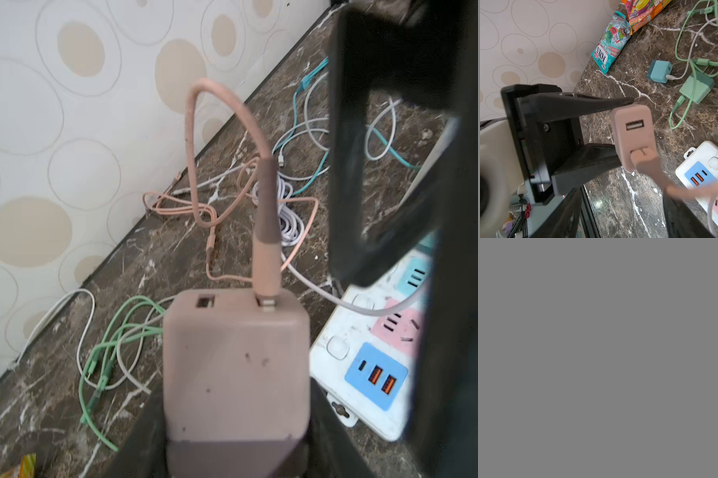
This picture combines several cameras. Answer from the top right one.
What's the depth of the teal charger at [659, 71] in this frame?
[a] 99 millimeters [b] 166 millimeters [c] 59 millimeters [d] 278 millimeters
d
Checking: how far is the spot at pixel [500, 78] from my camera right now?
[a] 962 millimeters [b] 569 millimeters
b
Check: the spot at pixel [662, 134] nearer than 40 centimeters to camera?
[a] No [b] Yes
b
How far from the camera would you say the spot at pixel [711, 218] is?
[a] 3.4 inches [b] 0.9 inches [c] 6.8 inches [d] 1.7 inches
c
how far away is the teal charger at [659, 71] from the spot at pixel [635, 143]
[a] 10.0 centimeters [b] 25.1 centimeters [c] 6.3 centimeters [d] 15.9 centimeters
b
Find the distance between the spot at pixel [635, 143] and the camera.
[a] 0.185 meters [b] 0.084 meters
b
